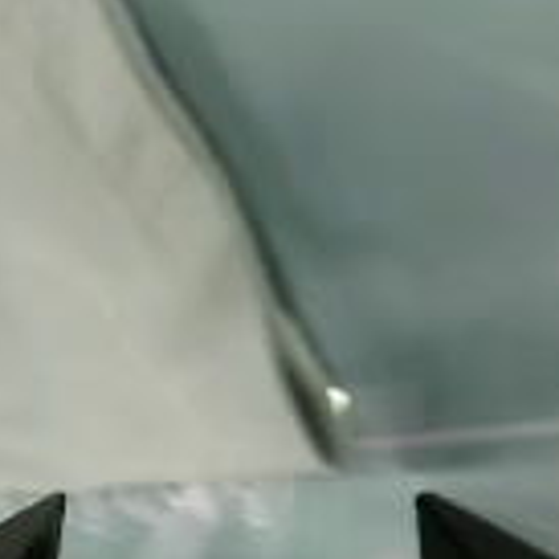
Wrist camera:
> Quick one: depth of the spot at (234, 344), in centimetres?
The depth is 18.3cm.
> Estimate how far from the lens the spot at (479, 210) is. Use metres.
The camera is 0.145m from the spot at (479, 210).
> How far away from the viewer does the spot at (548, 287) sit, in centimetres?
Depth: 14.9cm.
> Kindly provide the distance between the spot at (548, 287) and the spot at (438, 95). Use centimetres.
Roughly 3.6cm.
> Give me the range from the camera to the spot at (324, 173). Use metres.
Roughly 0.152m.
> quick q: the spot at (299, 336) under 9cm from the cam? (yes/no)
No
